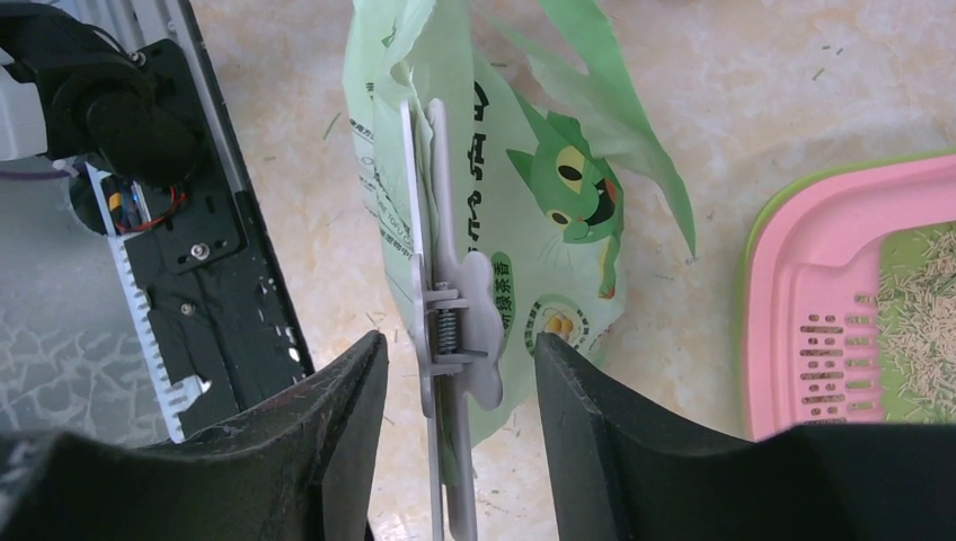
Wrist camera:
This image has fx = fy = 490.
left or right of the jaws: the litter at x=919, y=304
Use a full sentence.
To line up with the litter at x=919, y=304, the gripper must shift right.
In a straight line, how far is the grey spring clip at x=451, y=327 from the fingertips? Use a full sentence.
The Euclidean distance from the gripper fingertips to the grey spring clip at x=451, y=327 is 0.006 m.
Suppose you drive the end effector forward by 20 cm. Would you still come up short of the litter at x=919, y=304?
No.
